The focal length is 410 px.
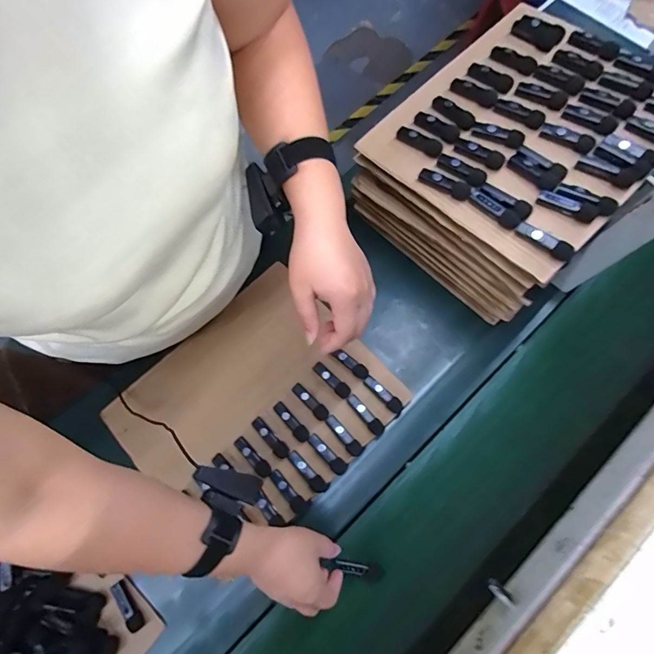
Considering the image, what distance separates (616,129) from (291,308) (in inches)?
18.50

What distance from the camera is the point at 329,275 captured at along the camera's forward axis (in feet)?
1.19

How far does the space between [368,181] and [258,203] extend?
0.744 ft

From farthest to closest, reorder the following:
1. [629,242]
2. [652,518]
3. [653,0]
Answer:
[653,0]
[629,242]
[652,518]

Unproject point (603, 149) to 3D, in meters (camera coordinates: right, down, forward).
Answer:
(0.331, -0.212, 0.486)

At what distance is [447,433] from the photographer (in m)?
0.59

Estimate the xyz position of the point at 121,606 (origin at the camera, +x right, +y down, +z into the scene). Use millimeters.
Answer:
(-266, 361, 525)

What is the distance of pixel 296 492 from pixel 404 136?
48.9 cm

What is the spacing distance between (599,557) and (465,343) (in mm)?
491

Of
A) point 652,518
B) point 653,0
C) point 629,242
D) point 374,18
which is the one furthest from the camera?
point 374,18

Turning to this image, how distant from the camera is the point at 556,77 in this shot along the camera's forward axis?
1.758ft

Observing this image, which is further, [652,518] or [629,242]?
[629,242]

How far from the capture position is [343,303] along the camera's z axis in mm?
367

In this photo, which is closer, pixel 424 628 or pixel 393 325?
pixel 424 628

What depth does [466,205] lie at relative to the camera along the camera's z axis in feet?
1.61

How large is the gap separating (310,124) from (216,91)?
145 mm

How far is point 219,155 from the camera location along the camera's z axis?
0.28 metres

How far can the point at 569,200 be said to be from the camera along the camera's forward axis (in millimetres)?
466

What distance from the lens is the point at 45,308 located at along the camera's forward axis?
24.7cm

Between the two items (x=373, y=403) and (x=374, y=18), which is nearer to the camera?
(x=373, y=403)

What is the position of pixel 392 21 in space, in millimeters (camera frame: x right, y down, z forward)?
(280, -1301, 1729)

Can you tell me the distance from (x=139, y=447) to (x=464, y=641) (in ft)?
1.63

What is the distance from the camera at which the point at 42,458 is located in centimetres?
29.3
